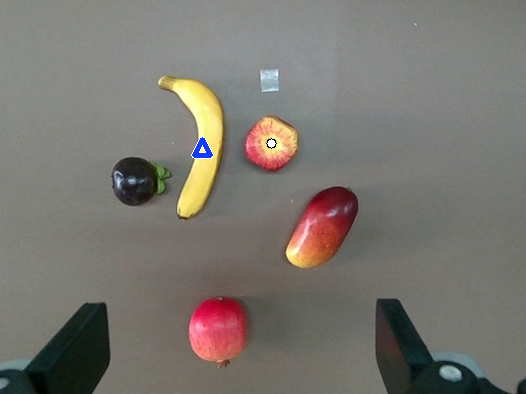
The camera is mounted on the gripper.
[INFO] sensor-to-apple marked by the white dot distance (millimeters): 559
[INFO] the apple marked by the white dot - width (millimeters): 63
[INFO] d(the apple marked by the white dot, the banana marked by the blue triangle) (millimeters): 97
